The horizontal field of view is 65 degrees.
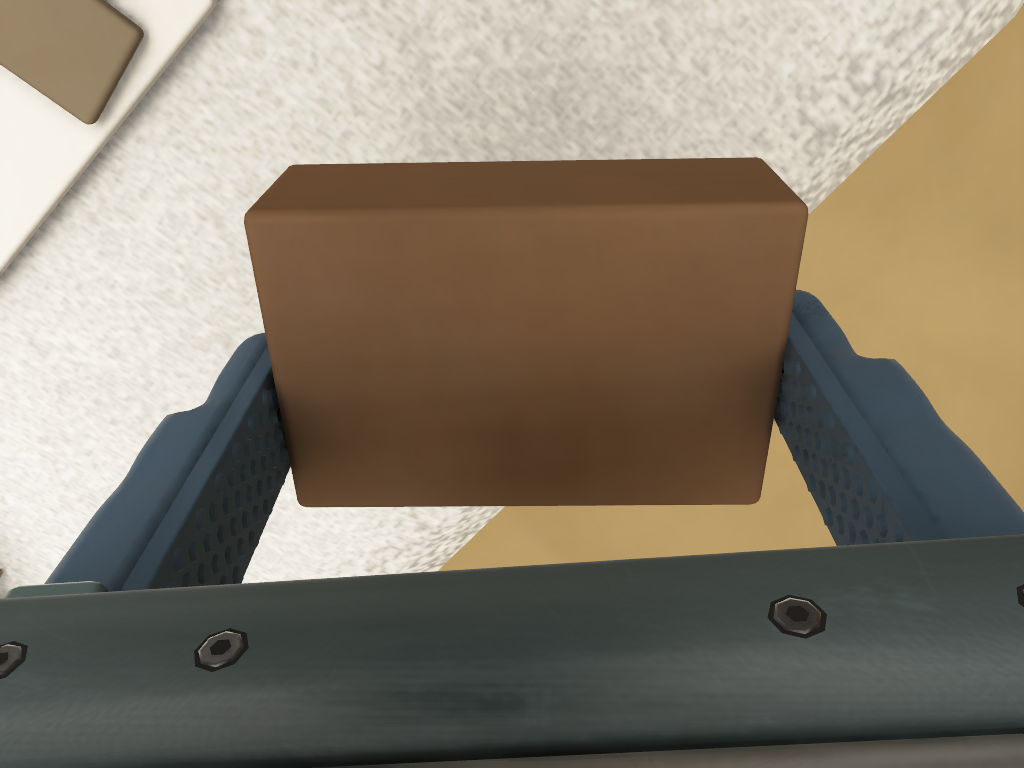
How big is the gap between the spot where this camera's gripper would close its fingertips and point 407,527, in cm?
19.6

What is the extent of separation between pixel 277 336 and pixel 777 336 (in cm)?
8.5

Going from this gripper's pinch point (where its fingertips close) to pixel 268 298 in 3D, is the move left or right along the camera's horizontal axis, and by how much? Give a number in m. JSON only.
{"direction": "left", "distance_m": 0.043}

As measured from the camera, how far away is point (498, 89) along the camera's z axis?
24.7cm

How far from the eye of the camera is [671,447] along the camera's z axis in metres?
0.149

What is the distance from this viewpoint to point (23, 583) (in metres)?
0.353

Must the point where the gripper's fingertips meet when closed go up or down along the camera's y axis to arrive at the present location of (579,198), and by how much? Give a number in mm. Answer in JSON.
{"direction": "up", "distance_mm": 24}

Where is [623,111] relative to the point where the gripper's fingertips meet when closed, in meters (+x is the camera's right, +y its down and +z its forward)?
(0.032, -0.079, 0.086)

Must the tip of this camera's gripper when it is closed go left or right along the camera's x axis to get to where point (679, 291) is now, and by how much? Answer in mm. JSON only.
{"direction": "right", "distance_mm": 25}

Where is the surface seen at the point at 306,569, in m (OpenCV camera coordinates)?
(-0.088, 0.080, 0.347)

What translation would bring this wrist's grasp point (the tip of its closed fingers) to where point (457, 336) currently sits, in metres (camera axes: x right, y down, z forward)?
(-0.012, -0.002, -0.026)

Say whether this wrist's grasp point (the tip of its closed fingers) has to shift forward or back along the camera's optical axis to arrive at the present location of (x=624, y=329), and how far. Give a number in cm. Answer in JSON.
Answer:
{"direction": "back", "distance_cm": 2.7}

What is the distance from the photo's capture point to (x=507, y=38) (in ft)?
0.788

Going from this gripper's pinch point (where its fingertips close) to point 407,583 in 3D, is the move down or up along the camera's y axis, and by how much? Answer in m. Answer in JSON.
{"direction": "down", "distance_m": 0.025}

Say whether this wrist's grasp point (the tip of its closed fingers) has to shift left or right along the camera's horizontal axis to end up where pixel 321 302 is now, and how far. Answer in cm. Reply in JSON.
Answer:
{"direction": "left", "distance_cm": 3.5}

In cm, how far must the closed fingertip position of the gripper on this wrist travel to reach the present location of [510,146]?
11.6

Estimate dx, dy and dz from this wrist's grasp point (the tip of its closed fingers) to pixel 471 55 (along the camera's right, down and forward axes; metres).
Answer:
(-0.015, -0.093, 0.079)

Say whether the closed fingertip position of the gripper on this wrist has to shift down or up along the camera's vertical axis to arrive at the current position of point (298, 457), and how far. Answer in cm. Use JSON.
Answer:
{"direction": "down", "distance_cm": 1.9}

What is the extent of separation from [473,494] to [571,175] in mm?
62

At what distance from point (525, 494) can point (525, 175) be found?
59 mm
